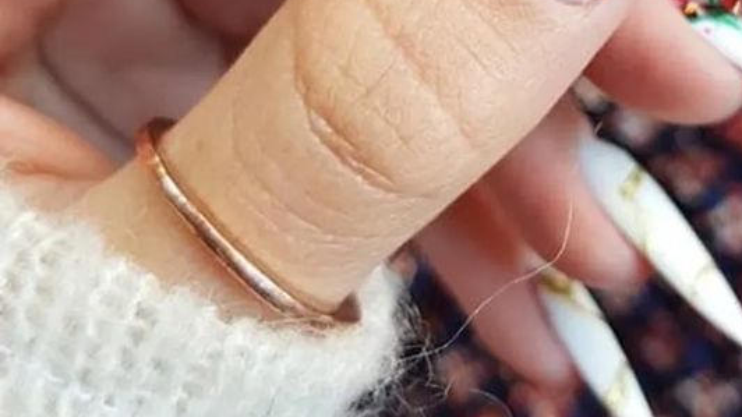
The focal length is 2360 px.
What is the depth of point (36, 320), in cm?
19.0
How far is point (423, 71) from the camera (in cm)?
18.7
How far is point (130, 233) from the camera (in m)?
0.191
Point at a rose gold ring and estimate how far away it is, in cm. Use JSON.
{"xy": [228, 244], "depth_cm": 18.9}
